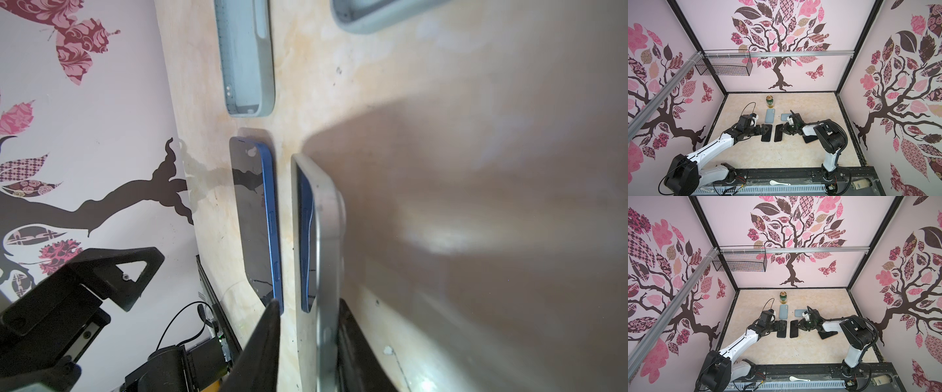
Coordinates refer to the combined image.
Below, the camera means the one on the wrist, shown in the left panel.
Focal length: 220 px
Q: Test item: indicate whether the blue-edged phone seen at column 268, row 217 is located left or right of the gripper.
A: left
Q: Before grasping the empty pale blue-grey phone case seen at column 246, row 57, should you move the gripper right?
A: nope
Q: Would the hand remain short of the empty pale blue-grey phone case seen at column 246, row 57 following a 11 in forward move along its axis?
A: nope
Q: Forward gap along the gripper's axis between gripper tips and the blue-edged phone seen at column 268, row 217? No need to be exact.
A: 7 cm
